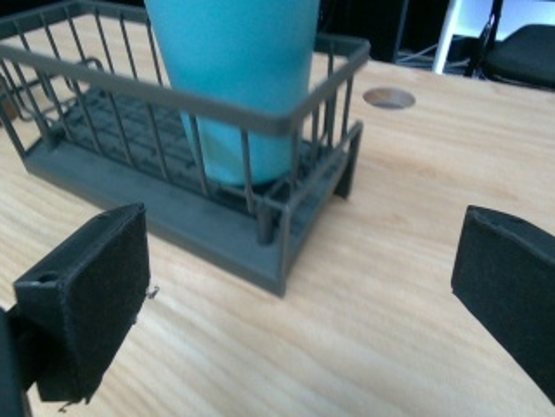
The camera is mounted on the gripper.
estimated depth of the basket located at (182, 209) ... 22.4 cm
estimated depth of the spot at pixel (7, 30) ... 24.1 cm
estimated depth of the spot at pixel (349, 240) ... 22.9 cm
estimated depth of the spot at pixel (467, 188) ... 26.5 cm
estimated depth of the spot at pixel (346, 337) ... 18.2 cm
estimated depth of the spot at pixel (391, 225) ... 23.9 cm
